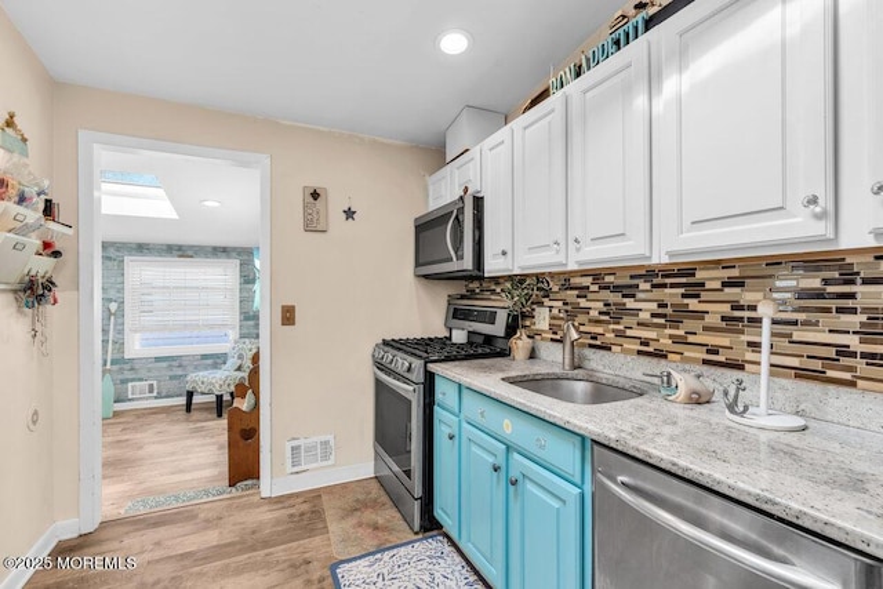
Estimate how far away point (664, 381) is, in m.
1.375
